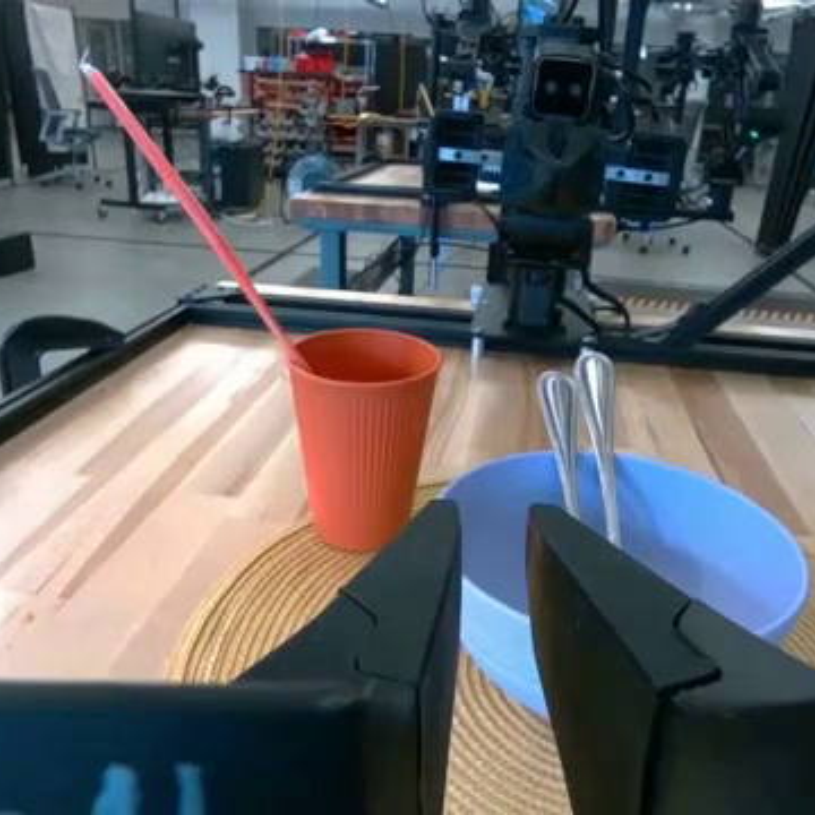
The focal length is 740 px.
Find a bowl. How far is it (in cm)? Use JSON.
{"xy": [698, 533], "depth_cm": 35.6}
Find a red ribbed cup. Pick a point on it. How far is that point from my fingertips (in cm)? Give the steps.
Where the fingertips would meet: pixel (507, 543), depth: about 11.0 cm
Red ribbed cup: pixel (372, 404), depth: about 37.1 cm
Forward = object depth - fingertip depth = 37.1 - 11.0 = 26.1 cm
Right of the fingertips: about -4.4 cm
Down from the fingertips: about -2.5 cm
Distance = sqrt(forward^2 + right^2 + down^2) = sqrt(26.1^2 + (-4.4)^2 + (-2.5)^2) = 26.6 cm
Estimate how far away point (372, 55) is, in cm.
493.9
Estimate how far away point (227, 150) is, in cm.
517.4
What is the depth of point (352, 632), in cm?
6.7
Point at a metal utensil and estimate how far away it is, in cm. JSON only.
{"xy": [562, 442], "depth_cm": 38.0}
